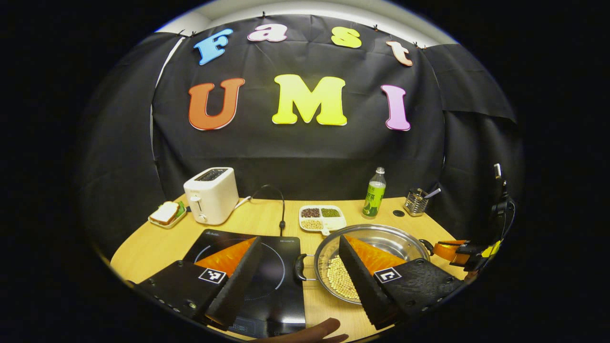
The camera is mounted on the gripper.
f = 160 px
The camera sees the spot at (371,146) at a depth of 642 millimetres.
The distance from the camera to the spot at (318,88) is 575 millimetres.
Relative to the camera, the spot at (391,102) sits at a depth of 575 millimetres.
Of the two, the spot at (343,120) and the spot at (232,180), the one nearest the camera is the spot at (232,180).
